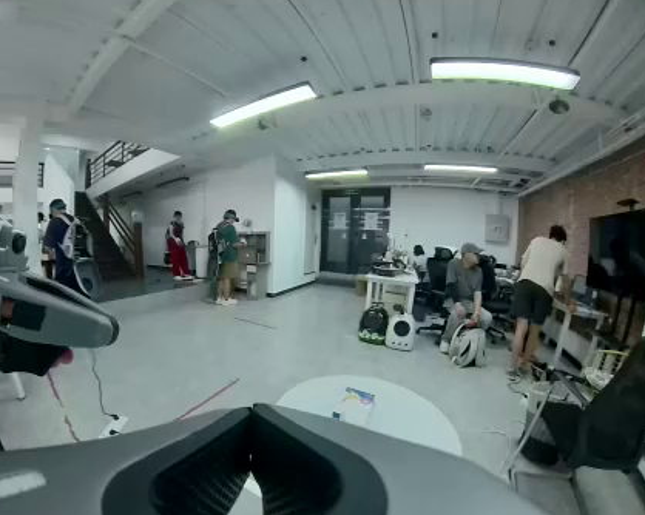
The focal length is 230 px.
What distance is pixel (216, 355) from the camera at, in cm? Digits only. 189.5
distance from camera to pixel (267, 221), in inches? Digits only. 170.8
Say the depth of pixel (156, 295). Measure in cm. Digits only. 293.1
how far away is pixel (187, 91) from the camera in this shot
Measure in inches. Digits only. 82.4
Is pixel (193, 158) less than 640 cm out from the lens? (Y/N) Y.
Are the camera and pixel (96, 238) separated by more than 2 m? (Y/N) Y.
